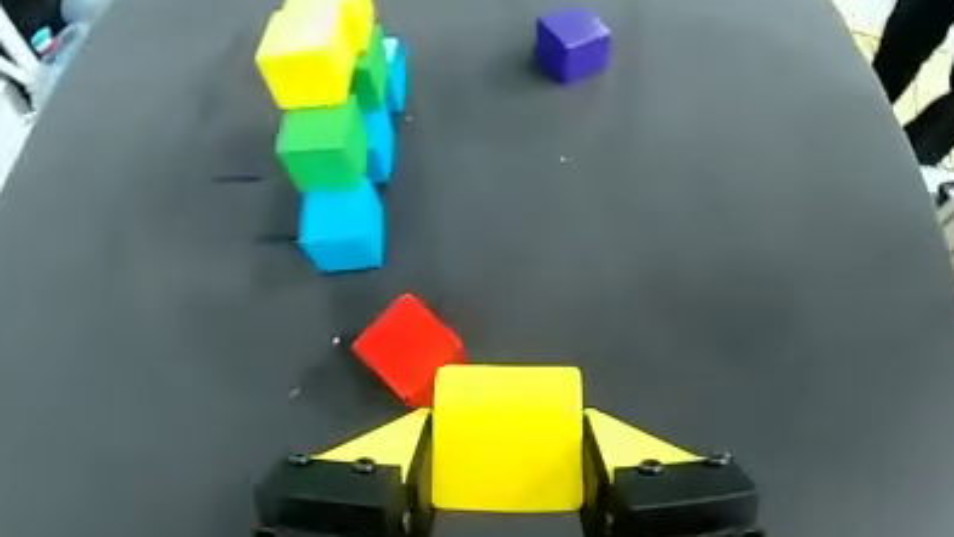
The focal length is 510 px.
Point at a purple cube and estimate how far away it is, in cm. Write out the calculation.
Location: (571, 40)
Edges: (537, 46), (610, 46)
Size in pixels = 610 − 537 = 73 px
True size ≈ 4.1 cm
Depth = focal length × true size / size in pixels = 510 × 4.1 / 73 = 28.6 cm
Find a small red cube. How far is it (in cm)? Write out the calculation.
Location: (404, 346)
Edges: (382, 380), (441, 322)
Size in pixels = √((441 − 382)² + (380 − 322)²) = 83 px
True size ≈ 3.1 cm
Depth = focal length × true size / size in pixels = 510 × 3.1 / 83 = 19.0 cm
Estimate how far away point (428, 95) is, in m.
0.28
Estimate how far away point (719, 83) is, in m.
0.29
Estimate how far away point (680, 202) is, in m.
0.24
